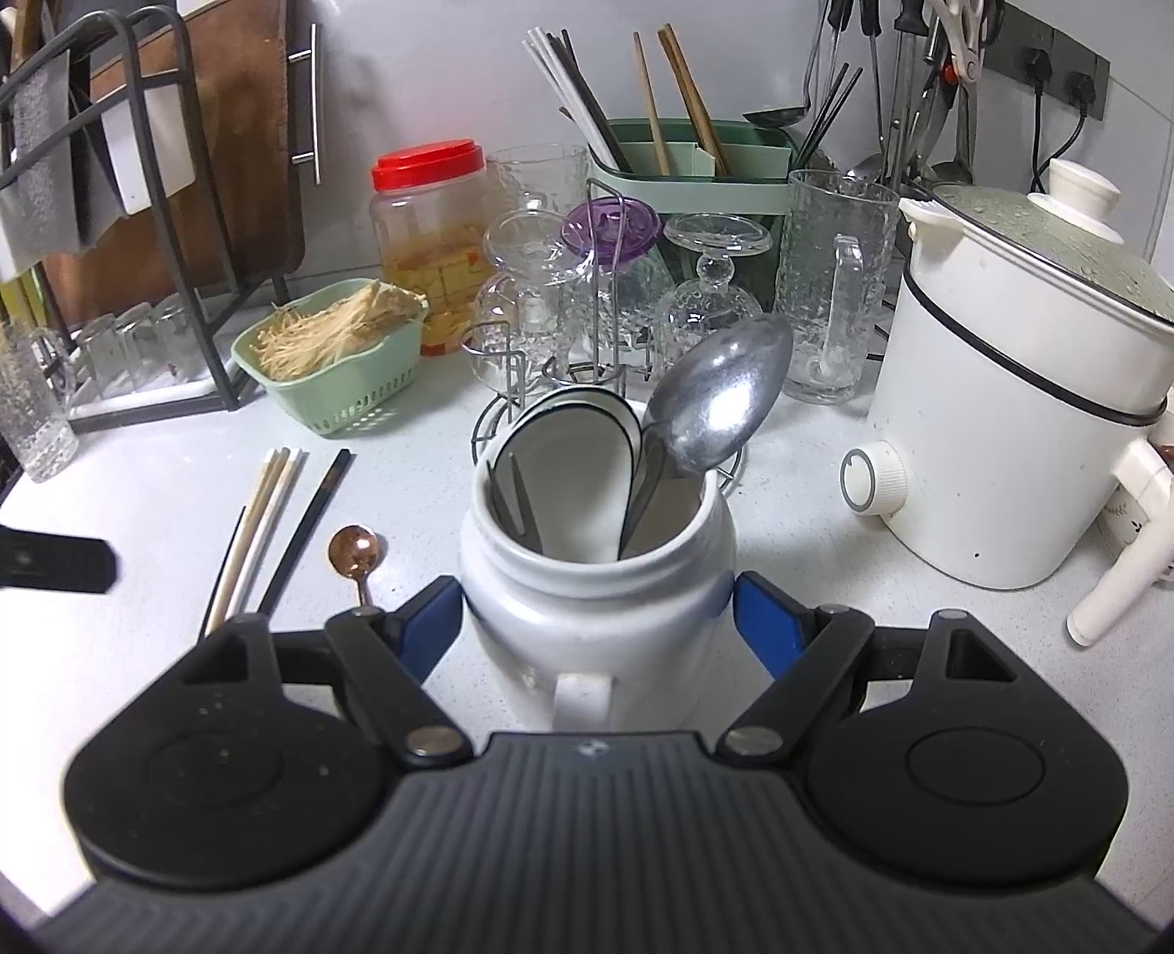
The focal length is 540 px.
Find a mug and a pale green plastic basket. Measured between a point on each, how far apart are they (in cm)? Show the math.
Mug: pixel (593, 647), depth: about 11.5 cm
Pale green plastic basket: pixel (344, 392), depth: about 33.3 cm
Offset across the image: about 18.7 cm
Depth offset = 33.3 - 11.5 = 21.8 cm
Distance = sqrt(offset across the image^2 + depth offset^2) = sqrt(18.7^2 + 21.8^2) = 28.7 cm
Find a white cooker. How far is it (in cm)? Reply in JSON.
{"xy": [1025, 382], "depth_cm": 16.9}
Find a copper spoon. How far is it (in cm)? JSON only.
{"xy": [352, 551], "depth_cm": 27.6}
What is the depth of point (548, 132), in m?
0.415
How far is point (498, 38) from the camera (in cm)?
35.5
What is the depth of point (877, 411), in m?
0.278
